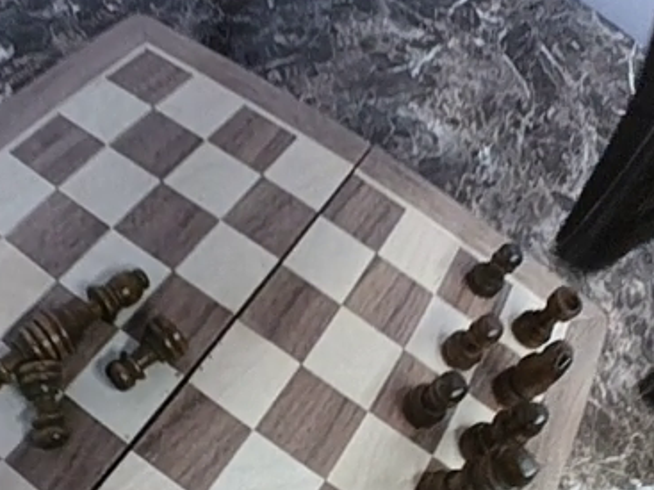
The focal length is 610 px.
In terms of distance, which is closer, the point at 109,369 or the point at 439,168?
the point at 109,369

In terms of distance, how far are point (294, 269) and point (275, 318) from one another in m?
0.023

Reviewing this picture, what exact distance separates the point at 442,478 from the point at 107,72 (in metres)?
0.226

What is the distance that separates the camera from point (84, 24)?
1.041 feet

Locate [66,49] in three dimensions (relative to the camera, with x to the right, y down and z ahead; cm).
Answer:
(-14.0, -10.9, 30.2)

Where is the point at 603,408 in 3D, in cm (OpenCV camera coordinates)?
(14.0, 7.9, 27.9)

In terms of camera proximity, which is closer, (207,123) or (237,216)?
(237,216)

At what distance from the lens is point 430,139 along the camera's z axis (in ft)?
1.123

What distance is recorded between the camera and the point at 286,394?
0.684 feet

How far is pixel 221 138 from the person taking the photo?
10.38 inches

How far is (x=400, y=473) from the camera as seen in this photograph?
0.205 meters

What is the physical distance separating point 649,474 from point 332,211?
20.7cm

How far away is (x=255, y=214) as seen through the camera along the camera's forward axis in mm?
246

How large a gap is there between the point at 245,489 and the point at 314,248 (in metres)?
0.099

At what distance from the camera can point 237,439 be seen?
0.195 m

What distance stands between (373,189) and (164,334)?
0.399 feet

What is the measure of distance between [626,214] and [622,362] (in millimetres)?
222

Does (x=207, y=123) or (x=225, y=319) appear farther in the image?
(x=207, y=123)

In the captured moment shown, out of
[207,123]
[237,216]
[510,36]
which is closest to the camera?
[237,216]

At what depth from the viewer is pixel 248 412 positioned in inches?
7.90

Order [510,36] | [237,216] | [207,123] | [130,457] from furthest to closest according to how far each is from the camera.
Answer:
[510,36] → [207,123] → [237,216] → [130,457]

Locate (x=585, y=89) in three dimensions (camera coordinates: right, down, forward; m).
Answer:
(0.200, -0.117, 0.433)

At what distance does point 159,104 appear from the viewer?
0.265 meters
